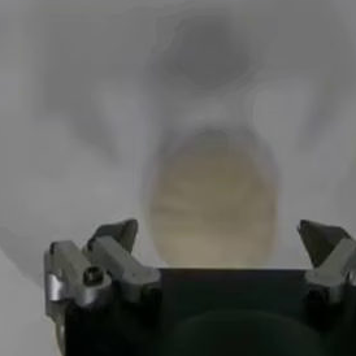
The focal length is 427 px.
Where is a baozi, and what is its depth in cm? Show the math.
Position in the image: (215, 196)
Edges: (151, 200), (274, 200)
Span in pixels = 274 - 151 = 123 px
True span ≈ 8.1 cm
Distance from the camera = focal length × true span / span in pixels = 427 × 8.1 / 123 = 28.1 cm
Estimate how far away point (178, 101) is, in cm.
27.6
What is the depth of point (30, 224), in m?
0.27
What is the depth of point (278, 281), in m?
0.16
